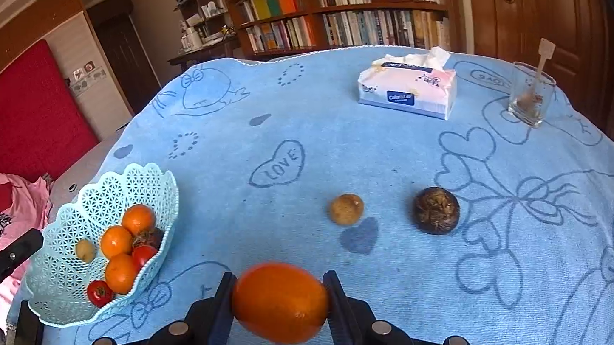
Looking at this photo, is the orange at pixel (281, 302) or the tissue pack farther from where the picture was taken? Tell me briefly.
The tissue pack.

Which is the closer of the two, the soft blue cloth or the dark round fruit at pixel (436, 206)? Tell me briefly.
Looks like the dark round fruit.

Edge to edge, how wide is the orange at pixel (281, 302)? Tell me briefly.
Close to 40mm.

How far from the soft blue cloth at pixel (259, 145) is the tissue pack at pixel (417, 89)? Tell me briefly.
About 214mm.

